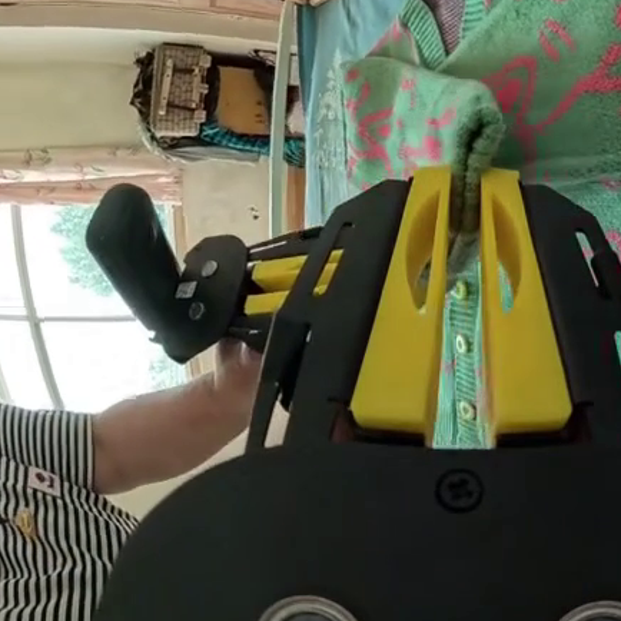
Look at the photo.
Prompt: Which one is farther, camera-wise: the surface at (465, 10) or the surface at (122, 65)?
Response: surface at (122, 65)

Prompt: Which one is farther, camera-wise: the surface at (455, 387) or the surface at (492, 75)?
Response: surface at (455, 387)

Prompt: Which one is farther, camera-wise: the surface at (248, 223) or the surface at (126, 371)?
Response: surface at (126, 371)

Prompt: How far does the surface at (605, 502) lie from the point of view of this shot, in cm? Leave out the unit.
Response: 4.5

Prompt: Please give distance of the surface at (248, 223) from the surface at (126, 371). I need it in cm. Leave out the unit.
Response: 236.2

